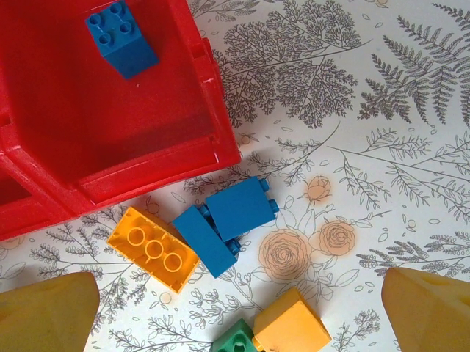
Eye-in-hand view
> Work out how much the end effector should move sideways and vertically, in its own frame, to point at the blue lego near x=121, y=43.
8.0 centimetres left / 7.1 centimetres up
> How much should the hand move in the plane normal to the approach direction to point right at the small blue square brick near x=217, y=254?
1.3 centimetres left / 5.6 centimetres down
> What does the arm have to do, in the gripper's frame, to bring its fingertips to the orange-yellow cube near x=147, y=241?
6.5 centimetres left / 5.9 centimetres down / 9.9 centimetres forward
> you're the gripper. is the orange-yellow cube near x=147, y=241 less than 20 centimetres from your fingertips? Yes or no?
Yes
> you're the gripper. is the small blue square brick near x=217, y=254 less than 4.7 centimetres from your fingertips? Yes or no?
No
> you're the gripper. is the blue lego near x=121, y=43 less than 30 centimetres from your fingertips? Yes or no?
Yes
